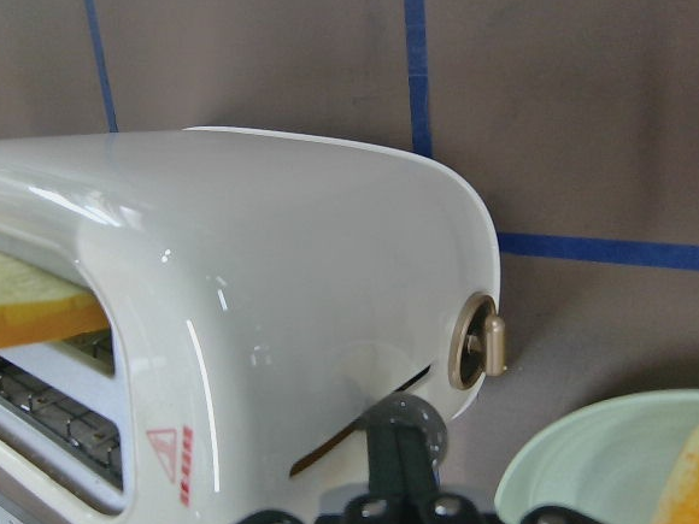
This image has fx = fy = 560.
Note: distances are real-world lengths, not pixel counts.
Pixel column 117, row 206 and pixel column 346, row 343 sit about 73 millimetres from each other.
Between pixel column 346, row 343 and pixel column 556, row 164, the greater distance from the camera belongs to pixel column 556, row 164.
The estimated depth of pixel column 117, row 206 from the camera is 151 millimetres.
Looking at pixel column 621, row 294 and pixel column 288, row 118, what sits nearer the lens is pixel column 621, row 294.
Pixel column 19, row 12 lies at roughly 423 millimetres from the camera.
The depth of pixel column 483, row 151 is 247 millimetres.
